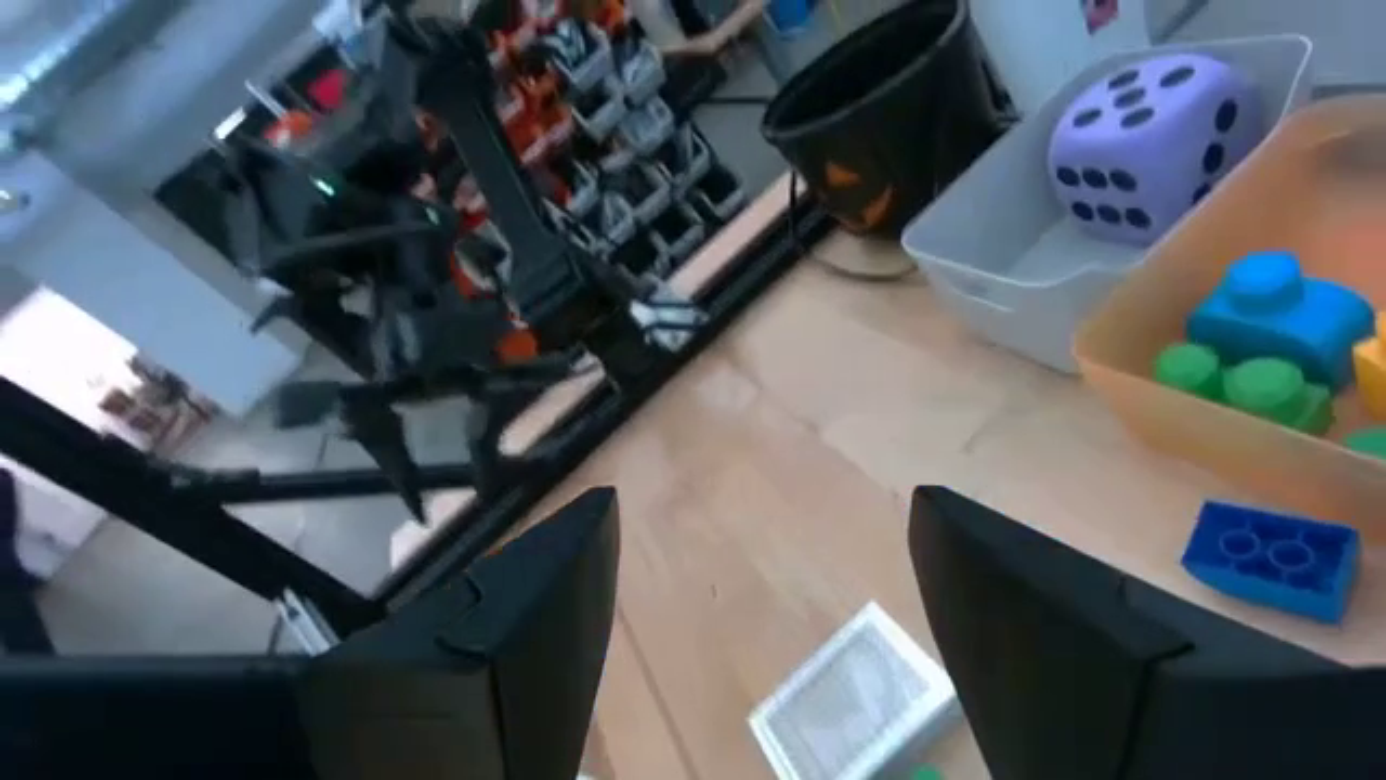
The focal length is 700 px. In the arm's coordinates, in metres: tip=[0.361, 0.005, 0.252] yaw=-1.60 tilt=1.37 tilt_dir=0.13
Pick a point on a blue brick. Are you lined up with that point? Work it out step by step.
Blue brick: at (1278, 560)
Going straight down, the gripper lands: below the image
Error right in the image ≈ 0.089 m
Error up in the image ≈ 0.104 m
Image right, in the arm's axes = (cos(yaw), sin(yaw)) = (cos(-1.60), sin(-1.60)) = (-0.029, -1.000)
Image up, in the arm's axes = (-sin(yaw), cos(yaw)) = (1.000, -0.029)
Move = error right * image right + error up * image up = 0.089 * (-0.029, -1.000) + 0.104 * (1.000, -0.029) = (0.101, -0.092) m
Target = tip + move = (0.361, 0.005) + (0.101, -0.092) = (0.462, -0.087) m
Length of the move = sqrt(0.101^2 + (-0.092)^2) = 0.137 m
Lined up (within 0.02 m)? 0.137 >= 0.02, so no
